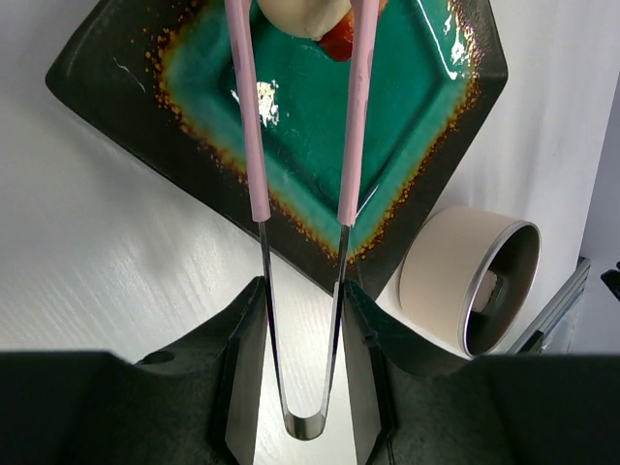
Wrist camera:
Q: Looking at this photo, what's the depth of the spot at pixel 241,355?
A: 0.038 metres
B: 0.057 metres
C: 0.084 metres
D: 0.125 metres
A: C
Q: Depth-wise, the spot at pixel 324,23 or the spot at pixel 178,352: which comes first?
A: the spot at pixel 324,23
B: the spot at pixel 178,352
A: B
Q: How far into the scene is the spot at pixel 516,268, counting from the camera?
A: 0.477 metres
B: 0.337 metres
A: B
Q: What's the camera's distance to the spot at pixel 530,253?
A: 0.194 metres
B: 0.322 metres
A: B
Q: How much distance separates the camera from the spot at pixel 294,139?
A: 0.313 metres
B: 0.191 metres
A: B
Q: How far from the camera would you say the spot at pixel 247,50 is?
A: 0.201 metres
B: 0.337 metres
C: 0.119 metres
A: C
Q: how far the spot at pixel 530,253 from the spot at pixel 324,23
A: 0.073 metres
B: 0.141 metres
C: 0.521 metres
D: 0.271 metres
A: D
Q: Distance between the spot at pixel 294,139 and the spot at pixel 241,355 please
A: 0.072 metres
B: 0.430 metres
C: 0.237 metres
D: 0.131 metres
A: D
